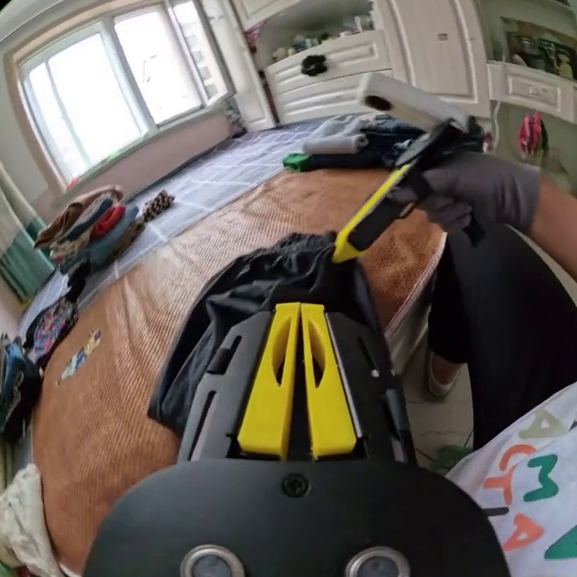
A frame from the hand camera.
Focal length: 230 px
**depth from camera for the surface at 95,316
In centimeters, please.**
The surface at 95,316 sits 62.4 cm from the camera.

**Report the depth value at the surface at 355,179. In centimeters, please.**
The depth of the surface at 355,179 is 78.7 cm.

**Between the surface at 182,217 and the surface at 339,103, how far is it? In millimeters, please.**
A string stretched from the surface at 339,103 to the surface at 182,217 would measure 1608 mm.

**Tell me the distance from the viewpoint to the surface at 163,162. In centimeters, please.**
The estimated depth of the surface at 163,162 from the camera is 228.0 cm.

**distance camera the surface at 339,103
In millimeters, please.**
Measured from the camera, the surface at 339,103 is 1578 mm away.

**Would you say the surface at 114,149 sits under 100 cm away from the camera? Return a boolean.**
false

